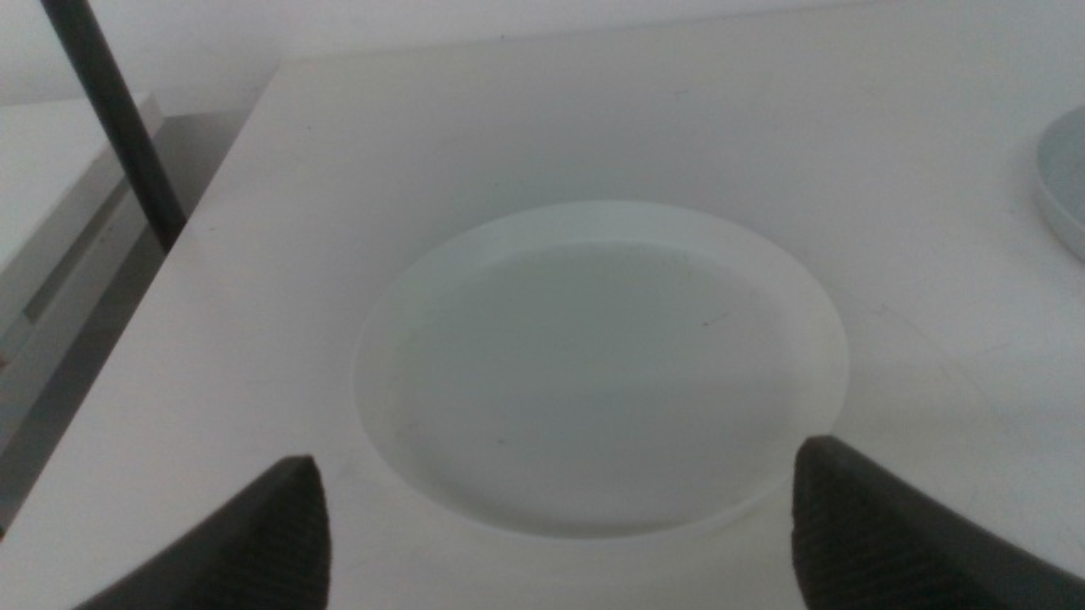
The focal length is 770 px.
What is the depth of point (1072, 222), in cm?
33.0
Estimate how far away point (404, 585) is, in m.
0.24
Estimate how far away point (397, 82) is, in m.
0.57
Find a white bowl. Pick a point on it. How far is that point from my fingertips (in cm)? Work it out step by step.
Where the fingertips would meet: at (567, 504), depth ≈ 11.9 cm
White bowl: at (602, 363), depth ≈ 30.7 cm
Ahead = object depth - fingertip depth = 30.7 - 11.9 = 18.8 cm
Right of the fingertips ≈ 2.0 cm
Down from the fingertips ≈ -0.8 cm
Total distance = sqrt(ahead^2 + right^2 + down^2) = sqrt(18.8^2 + 2.0^2 + (-0.8)^2) = 18.9 cm
